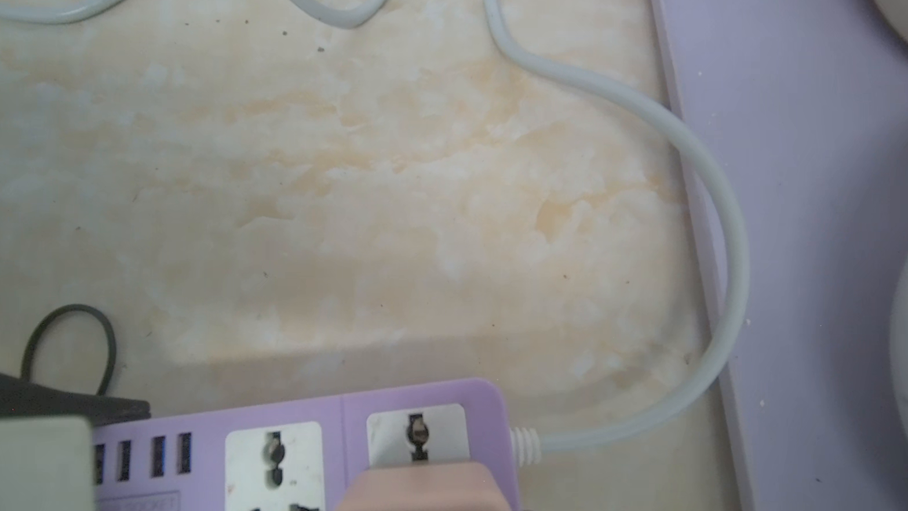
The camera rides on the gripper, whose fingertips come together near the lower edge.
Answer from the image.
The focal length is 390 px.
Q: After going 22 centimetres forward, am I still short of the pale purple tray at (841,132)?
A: no
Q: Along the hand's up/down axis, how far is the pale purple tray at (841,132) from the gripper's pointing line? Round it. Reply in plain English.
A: Seen from the wrist camera, the pale purple tray at (841,132) sits off the gripper axis vertically, at 7 centimetres up.
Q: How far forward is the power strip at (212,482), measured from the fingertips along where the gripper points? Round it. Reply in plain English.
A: The forward distance from the fingertips along the approach axis to the power strip at (212,482) is 2 centimetres.
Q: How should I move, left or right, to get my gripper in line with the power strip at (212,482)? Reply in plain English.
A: Aligning the TCP with the power strip at (212,482) requires a shift to the left.
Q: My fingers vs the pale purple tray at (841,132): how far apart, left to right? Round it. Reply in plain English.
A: Compared with the fingertips, the pale purple tray at (841,132) sits off to the side by 19 centimetres right.
